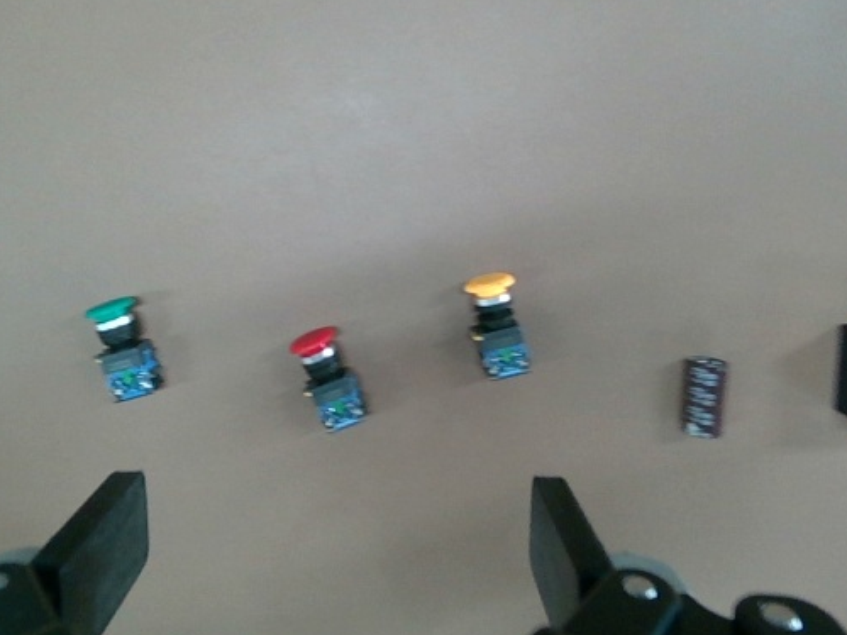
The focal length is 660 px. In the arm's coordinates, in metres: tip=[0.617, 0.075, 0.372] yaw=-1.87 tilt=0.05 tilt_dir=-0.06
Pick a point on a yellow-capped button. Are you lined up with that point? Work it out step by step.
Yellow-capped button: at (492, 285)
Going straight down, the gripper lands at: (376, 297)
Error right in the image ≈ 0.091 m
Error up in the image ≈ 0.011 m
Image right, in the arm's axes = (cos(yaw), sin(yaw)) = (cos(-1.87), sin(-1.87)) = (-0.295, -0.956)
Image up, in the arm's axes = (-sin(yaw), cos(yaw)) = (0.956, -0.295)
Move = error right · image right + error up · image up = 0.091 · (-0.295, -0.956) + 0.011 · (0.956, -0.295) = (-0.016, -0.090) m
Target = tip + move = (0.617, 0.075) + (-0.016, -0.090) = (0.601, -0.015) m
Distance to move = √((-0.016)² + (-0.090)²) = 0.091 m
Lined up (within 0.02 m)? 0.091 ≥ 0.02, so no
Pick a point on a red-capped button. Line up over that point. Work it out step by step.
Red-capped button: at (314, 341)
Going straight down, the gripper lands at: (376, 297)
Error right in the image ≈ -0.049 m
Error up in the image ≈ -0.032 m
Image right, in the arm's axes = (cos(yaw), sin(yaw)) = (cos(-1.87), sin(-1.87)) = (-0.295, -0.956)
Image up, in the arm's axes = (-sin(yaw), cos(yaw)) = (0.956, -0.295)
Move = error right · image right + error up · image up = -0.049 · (-0.295, -0.956) + (-0.032) · (0.956, -0.295) = (-0.016, 0.056) m
Target = tip + move = (0.617, 0.075) + (-0.016, 0.056) = (0.601, 0.131) m
Distance to move = √((-0.016)² + 0.056²) = 0.058 m
Lined up before the move (within 0.02 m)? 0.058 ≥ 0.02, so no
